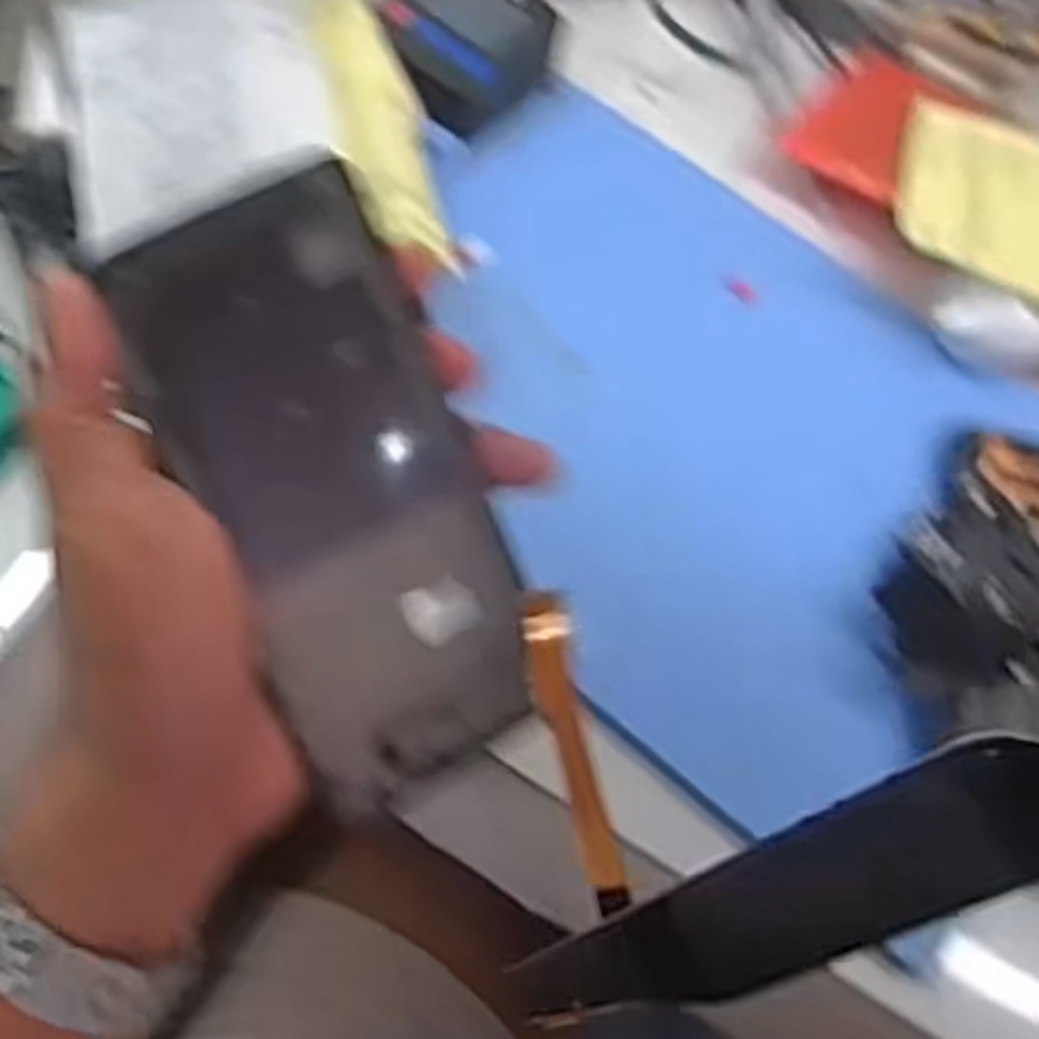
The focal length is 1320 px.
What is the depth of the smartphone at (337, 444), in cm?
33.1
